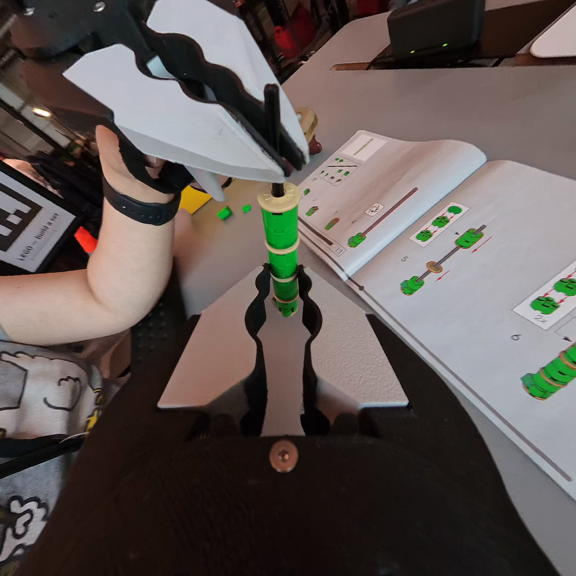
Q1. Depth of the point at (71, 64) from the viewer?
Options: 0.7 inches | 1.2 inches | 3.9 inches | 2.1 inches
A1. 3.9 inches

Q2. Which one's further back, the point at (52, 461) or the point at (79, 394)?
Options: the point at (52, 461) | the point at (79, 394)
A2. the point at (79, 394)

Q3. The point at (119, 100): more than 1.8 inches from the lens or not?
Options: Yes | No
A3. Yes

